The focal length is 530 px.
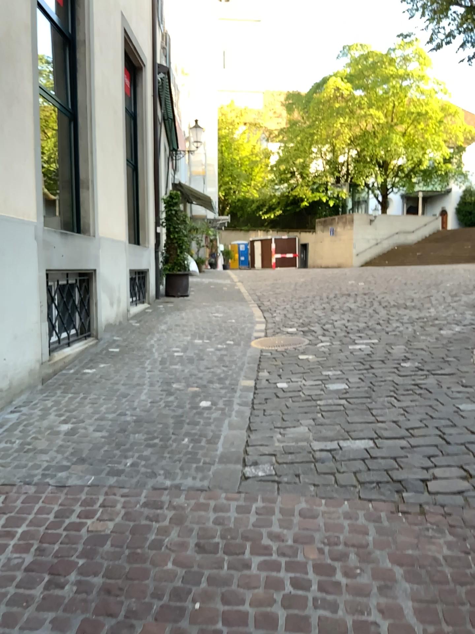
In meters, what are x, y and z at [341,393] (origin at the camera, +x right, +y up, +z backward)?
(0.85, -0.68, -4.30)

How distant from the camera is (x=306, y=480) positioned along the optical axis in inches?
114

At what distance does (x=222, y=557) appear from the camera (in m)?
2.22

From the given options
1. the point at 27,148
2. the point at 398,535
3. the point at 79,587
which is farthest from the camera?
the point at 27,148

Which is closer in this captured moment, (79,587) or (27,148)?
(79,587)

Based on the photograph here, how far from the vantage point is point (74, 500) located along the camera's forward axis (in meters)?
2.69

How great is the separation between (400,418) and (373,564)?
173 cm

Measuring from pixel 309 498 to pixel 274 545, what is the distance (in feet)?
1.53

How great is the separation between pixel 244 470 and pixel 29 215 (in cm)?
268

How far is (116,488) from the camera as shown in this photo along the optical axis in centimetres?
282

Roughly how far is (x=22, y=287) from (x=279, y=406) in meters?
2.26

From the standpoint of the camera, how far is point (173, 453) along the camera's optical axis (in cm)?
326

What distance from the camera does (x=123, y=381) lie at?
4684 mm

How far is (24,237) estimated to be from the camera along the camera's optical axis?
4.25 m

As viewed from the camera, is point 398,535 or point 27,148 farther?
point 27,148

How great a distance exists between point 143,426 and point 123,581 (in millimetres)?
1652

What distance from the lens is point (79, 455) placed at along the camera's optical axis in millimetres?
3213

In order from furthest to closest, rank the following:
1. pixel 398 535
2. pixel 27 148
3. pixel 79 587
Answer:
1. pixel 27 148
2. pixel 398 535
3. pixel 79 587

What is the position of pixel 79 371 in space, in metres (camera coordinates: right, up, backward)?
(-1.47, -0.57, -4.95)

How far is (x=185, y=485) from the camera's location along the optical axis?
285 cm

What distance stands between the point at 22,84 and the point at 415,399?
3868mm

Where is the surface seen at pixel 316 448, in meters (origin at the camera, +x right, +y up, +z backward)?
(0.50, -0.86, -3.31)
